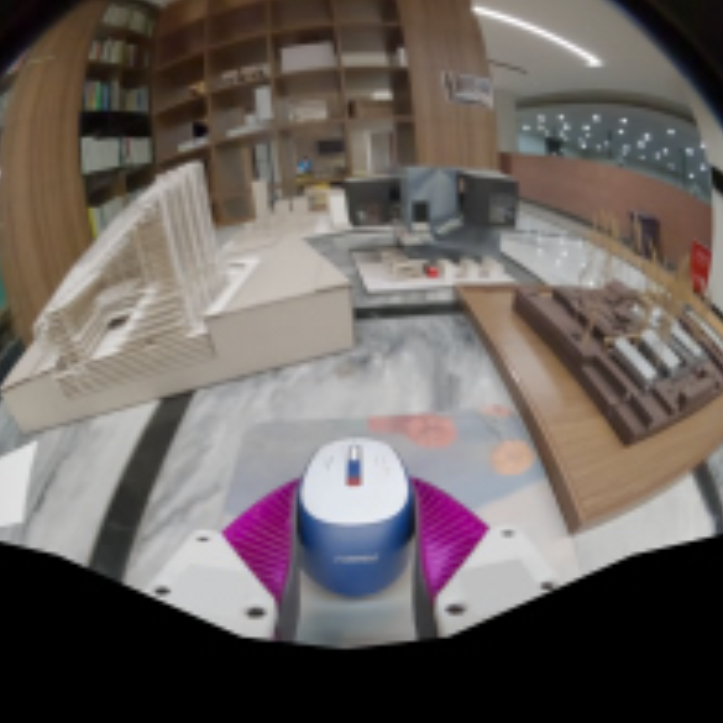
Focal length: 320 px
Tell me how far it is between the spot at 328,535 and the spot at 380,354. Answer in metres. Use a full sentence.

The spot at 328,535 and the spot at 380,354 sit about 0.287m from each other.

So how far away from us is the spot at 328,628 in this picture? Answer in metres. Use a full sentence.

From where the picture was taken, the spot at 328,628 is about 0.145m away.

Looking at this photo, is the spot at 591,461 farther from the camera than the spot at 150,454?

Nope.

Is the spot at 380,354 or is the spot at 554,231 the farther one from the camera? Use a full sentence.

Checking the spot at 380,354 against the spot at 554,231, the farther from the camera turns out to be the spot at 554,231.

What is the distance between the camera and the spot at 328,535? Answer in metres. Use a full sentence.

In this image, the depth of the spot at 328,535 is roughly 0.123m.

